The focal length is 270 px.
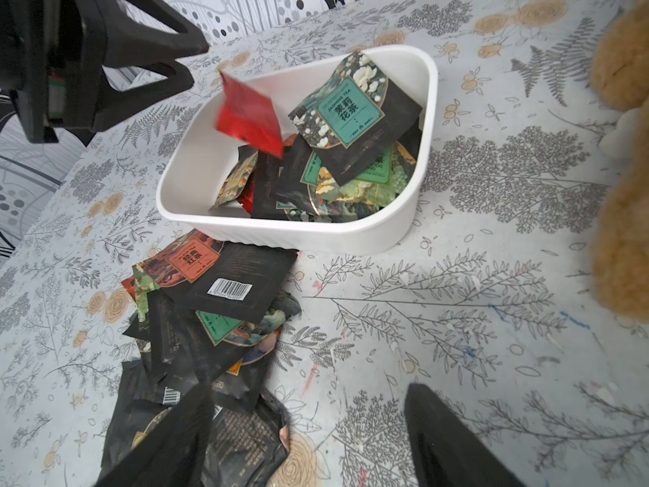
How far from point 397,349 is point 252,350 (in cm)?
10.9

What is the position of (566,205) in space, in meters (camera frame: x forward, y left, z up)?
(0.195, -0.163, 0.024)

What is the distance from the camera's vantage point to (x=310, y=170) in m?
0.23

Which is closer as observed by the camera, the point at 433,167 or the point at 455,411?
the point at 455,411

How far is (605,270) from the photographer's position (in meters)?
0.15

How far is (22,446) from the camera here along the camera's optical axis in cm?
26.1

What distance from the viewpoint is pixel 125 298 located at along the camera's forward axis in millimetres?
304

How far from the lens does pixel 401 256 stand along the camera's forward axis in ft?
0.71

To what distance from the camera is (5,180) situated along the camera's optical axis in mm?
482

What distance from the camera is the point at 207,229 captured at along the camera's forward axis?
25.1 cm

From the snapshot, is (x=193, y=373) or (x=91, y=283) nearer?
(x=193, y=373)

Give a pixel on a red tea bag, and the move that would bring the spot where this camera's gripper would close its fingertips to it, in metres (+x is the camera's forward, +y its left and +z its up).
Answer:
(248,118), offset (0.134, 0.061, 0.150)

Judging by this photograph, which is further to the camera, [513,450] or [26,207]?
[26,207]

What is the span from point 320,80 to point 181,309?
0.799ft

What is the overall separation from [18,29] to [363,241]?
0.21 meters

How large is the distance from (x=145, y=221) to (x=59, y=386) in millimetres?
194

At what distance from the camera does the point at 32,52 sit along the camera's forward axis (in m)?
0.13

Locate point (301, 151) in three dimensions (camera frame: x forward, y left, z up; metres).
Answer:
(0.236, 0.021, 0.074)
